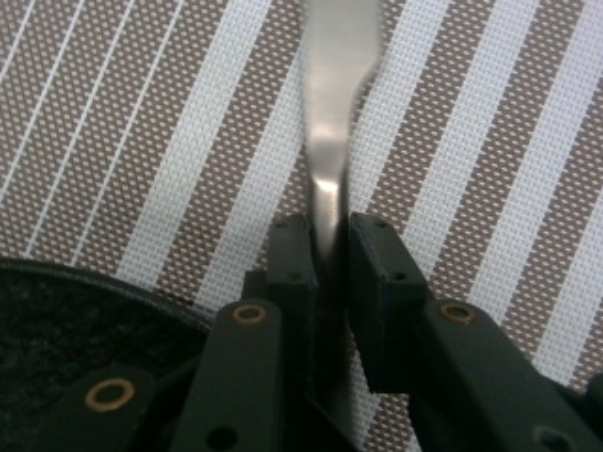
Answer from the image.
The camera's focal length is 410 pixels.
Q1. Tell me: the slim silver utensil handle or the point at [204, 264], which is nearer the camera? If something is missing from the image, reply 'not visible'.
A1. the slim silver utensil handle

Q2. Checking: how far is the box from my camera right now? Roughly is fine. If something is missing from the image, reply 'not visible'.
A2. not visible

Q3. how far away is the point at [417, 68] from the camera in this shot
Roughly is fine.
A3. 12 centimeters

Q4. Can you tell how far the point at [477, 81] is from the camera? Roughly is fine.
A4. 12 centimeters

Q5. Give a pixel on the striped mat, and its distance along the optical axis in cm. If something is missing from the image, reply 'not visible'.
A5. [502, 161], 12 centimeters

